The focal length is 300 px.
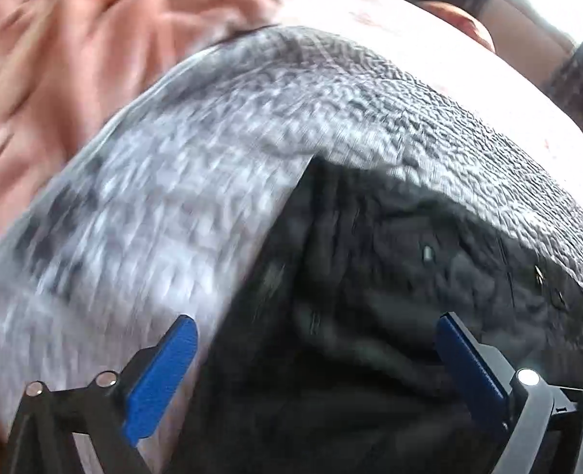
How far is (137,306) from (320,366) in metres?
0.14

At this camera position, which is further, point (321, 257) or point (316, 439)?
point (321, 257)

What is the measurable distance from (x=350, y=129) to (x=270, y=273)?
0.688 ft

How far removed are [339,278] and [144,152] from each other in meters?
0.23

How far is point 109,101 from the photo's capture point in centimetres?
19.1

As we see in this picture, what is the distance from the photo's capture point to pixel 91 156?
7.42 inches

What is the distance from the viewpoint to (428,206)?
308 millimetres

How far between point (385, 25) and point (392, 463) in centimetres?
89.8

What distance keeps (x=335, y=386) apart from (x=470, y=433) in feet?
0.42

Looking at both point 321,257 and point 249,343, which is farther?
point 321,257

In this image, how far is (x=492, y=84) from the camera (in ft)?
2.13

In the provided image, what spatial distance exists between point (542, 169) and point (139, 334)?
2.500ft

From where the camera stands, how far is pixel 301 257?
25.0cm

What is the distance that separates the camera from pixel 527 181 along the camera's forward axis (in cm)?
43.1

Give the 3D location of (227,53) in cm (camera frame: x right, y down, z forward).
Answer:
(-7.9, -21.2, 29.4)

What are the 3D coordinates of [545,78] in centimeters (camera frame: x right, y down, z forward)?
(255.5, -161.7, 184.6)

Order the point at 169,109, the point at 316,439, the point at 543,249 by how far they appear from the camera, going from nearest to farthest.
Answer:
1. the point at 316,439
2. the point at 169,109
3. the point at 543,249

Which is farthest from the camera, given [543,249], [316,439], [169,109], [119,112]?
[543,249]

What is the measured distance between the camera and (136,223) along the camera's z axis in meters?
0.23

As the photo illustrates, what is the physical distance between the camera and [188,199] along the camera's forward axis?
0.835 ft

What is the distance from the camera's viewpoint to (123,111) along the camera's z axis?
20.9 centimetres

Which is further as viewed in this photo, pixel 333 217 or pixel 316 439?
pixel 333 217

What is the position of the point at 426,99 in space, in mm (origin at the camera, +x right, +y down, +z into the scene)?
(233, -243, 444)
